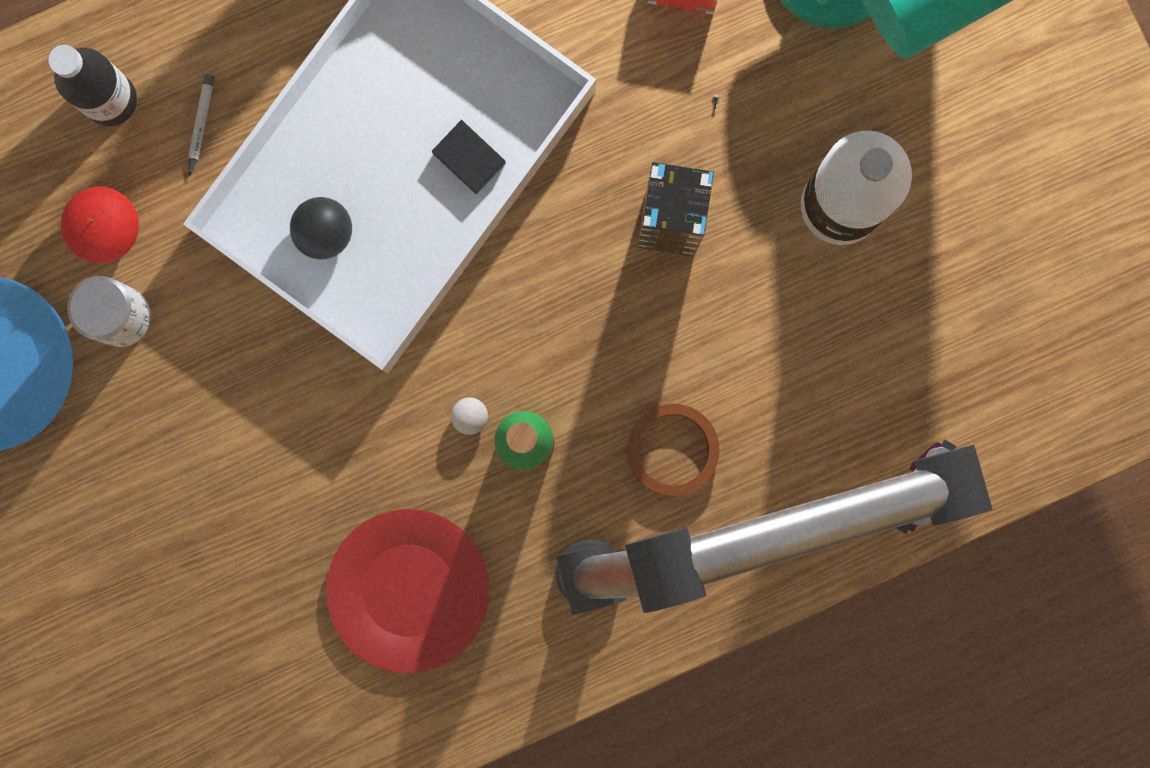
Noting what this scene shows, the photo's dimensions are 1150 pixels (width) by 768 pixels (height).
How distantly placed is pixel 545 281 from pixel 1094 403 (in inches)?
23.87

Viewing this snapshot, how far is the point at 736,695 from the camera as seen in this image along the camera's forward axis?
343.9cm

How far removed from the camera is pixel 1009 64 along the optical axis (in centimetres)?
259.4

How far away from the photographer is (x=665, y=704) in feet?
11.282

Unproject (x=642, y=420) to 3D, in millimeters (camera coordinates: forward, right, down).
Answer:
(2551, 72, 39)

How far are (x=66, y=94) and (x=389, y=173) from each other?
1.170 ft

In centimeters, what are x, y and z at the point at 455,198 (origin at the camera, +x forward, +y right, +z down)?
(258.5, -13.0, -20.1)

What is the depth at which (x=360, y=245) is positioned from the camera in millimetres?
2582

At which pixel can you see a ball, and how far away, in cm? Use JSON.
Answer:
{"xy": [321, 227], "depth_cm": 251.7}

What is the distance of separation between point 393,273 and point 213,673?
1.541ft

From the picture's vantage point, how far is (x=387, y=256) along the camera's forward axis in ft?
8.470

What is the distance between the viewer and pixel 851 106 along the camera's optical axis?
8.504ft

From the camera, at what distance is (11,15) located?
3490mm

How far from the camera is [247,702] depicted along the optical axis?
2561mm

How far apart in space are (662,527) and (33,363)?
700mm

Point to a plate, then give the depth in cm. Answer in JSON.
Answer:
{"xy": [407, 591], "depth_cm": 256.3}
